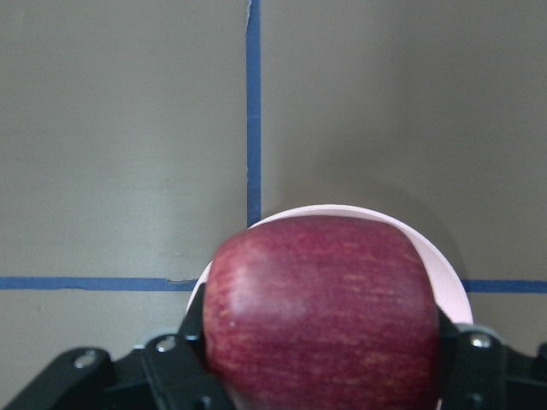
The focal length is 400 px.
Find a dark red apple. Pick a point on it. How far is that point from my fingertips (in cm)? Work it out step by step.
Where the fingertips would meet: at (309, 300), depth ≈ 15.9 cm
Dark red apple: at (320, 307), depth ≈ 10.6 cm
Ahead = object depth − fingertip depth = 10.6 − 15.9 = -5.3 cm
Right of the fingertips ≈ -0.1 cm
Down from the fingertips ≈ -1.1 cm
Total distance = √(ahead² + right² + down²) = √((-5.3)² + (-0.1)² + (-1.1)²) = 5.4 cm
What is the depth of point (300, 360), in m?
0.10
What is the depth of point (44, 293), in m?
0.29
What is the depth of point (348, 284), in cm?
11.0
